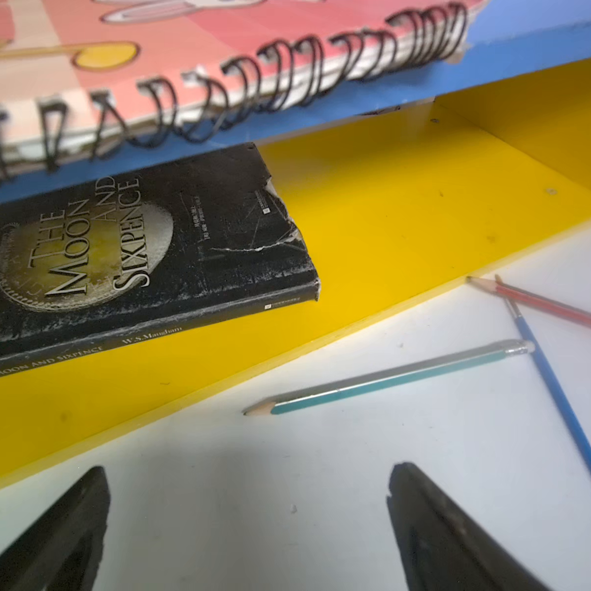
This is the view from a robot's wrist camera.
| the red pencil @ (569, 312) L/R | Right. |
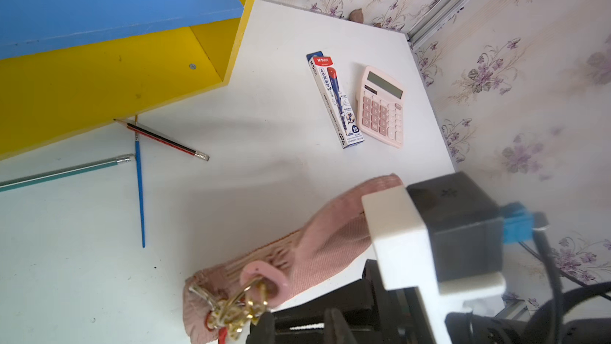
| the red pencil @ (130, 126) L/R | Left. |
